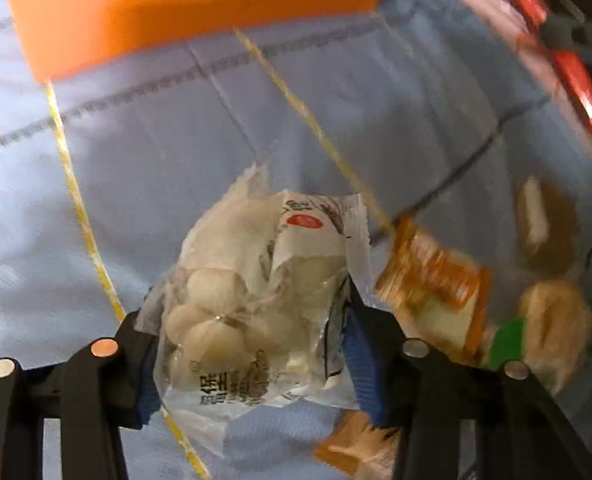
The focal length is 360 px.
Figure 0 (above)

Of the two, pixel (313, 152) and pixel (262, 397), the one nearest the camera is pixel (262, 397).
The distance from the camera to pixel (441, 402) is 2.7 in.
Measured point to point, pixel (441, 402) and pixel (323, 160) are 7.6 in apart.
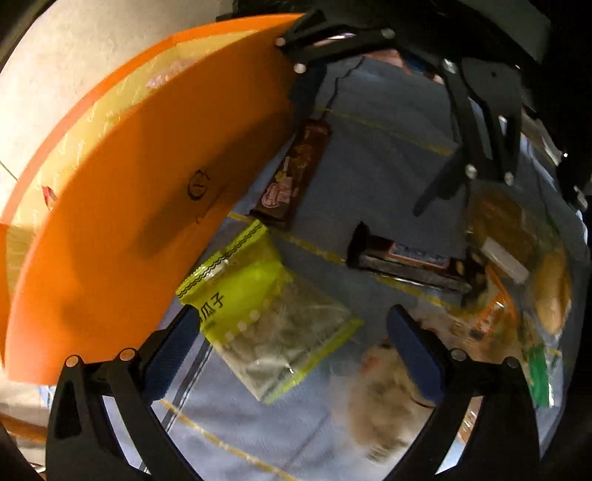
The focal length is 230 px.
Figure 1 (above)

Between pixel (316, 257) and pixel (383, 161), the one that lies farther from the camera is pixel (383, 161).
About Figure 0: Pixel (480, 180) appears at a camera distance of 11.0 in.
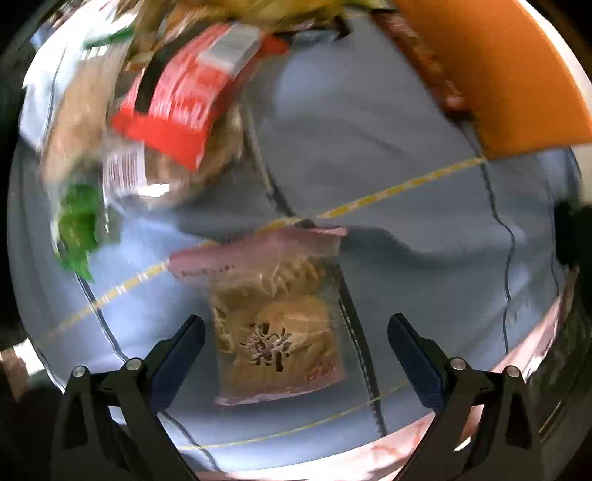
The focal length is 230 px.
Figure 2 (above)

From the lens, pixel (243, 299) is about 4.5 in away.
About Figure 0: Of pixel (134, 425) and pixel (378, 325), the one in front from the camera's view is pixel (134, 425).
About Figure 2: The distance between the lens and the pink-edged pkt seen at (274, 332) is 4.5 in.
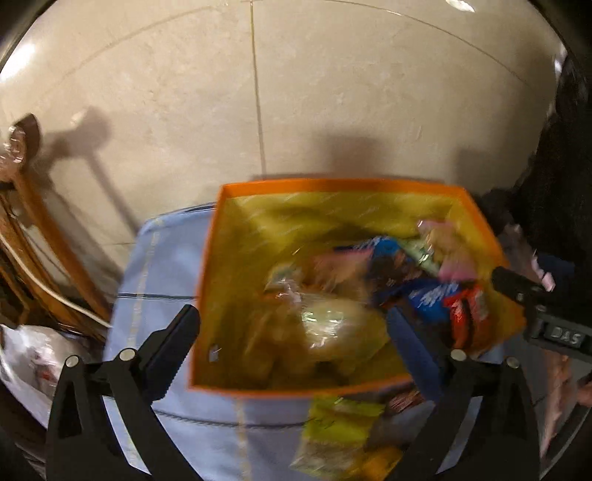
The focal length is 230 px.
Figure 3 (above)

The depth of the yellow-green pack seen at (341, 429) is 6.8 in.
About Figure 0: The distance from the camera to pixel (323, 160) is 9.4 in.
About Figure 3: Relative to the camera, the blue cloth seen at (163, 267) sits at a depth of 12.0 in.
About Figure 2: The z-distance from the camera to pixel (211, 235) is 4.8 in.
